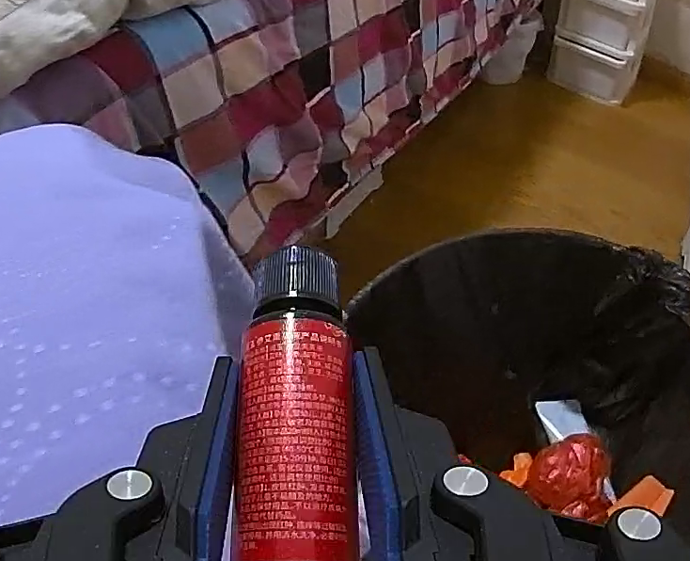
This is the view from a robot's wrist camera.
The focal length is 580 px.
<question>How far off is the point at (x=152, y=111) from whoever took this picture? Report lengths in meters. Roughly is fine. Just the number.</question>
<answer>0.46</answer>
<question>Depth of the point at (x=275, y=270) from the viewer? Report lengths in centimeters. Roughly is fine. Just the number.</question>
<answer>12</answer>
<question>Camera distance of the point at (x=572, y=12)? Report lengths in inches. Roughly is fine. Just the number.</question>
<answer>59</answer>
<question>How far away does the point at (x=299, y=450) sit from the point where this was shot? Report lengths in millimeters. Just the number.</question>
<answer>99</answer>
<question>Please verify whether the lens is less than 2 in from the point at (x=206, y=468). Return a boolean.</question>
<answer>False</answer>
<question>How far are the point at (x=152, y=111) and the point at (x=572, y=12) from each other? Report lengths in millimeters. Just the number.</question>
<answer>1497</answer>
